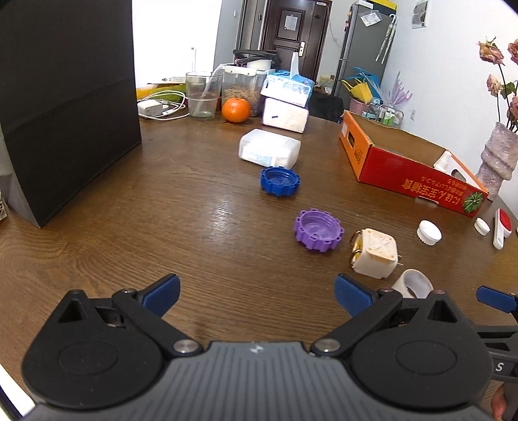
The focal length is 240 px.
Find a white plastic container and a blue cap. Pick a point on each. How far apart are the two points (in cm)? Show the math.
White plastic container: at (269, 152), depth ~ 35.7 cm
Blue cap: at (279, 181), depth ~ 33.6 cm
Offset across the image ~ 5.0 cm
Depth offset = 35.7 - 33.6 = 2.1 cm
Straight-line distance = sqrt(offset across the image**2 + depth offset**2) = sqrt(5.0**2 + 2.1**2) = 5.4 cm
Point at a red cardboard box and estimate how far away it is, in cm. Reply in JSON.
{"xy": [417, 181], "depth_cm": 36.6}
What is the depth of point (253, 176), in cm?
35.5
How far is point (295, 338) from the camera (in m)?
0.180
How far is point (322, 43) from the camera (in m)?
3.561
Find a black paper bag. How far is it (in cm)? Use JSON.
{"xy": [65, 107], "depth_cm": 20.8}
